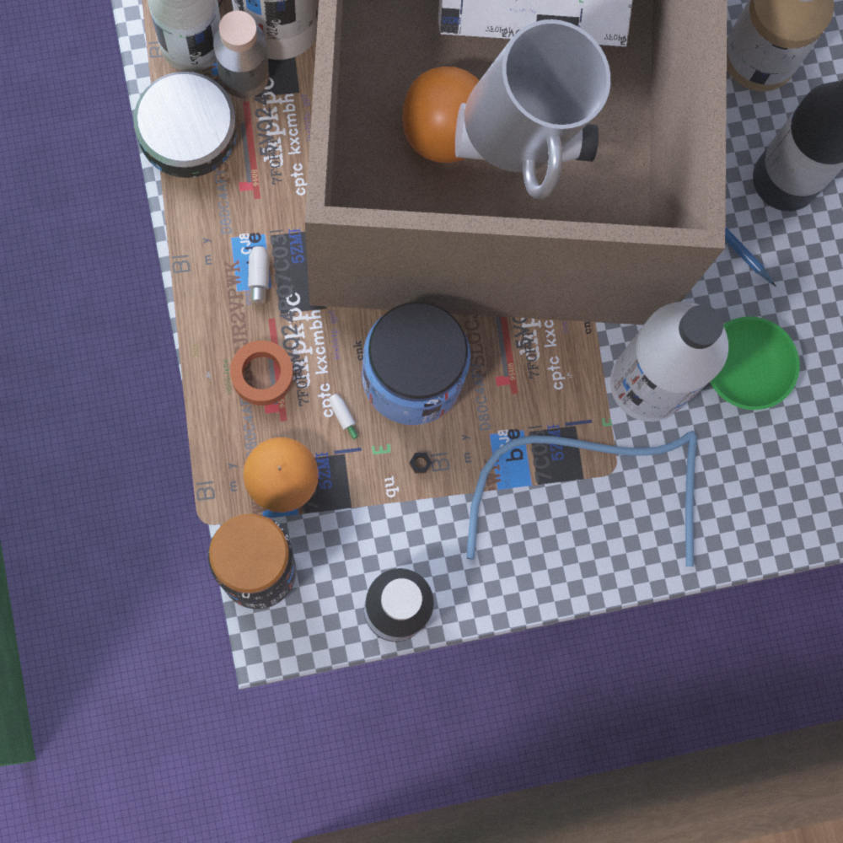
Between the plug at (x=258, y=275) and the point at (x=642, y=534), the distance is 0.4m.
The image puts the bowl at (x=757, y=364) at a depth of 1.3m.
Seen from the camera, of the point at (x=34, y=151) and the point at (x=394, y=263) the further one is the point at (x=34, y=151).
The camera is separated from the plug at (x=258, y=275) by 1.3m.
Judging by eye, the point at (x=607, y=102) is 1.4m from the camera.
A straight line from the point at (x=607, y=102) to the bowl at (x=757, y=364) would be 0.3m long.
